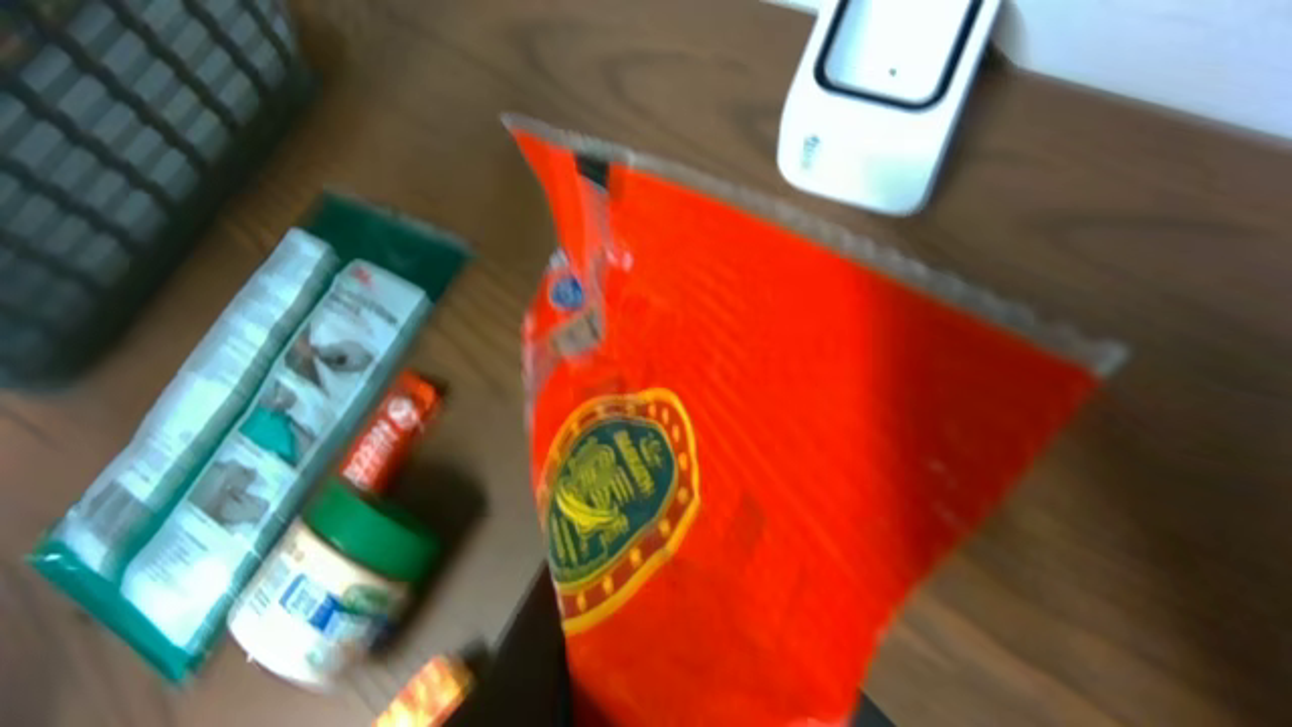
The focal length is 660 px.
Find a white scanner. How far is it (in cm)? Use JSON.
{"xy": [895, 49], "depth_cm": 35.0}
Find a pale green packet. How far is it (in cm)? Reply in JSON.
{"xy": [154, 546], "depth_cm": 37.9}
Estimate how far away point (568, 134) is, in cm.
46.2
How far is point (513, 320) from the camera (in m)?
0.413
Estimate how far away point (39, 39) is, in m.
0.351
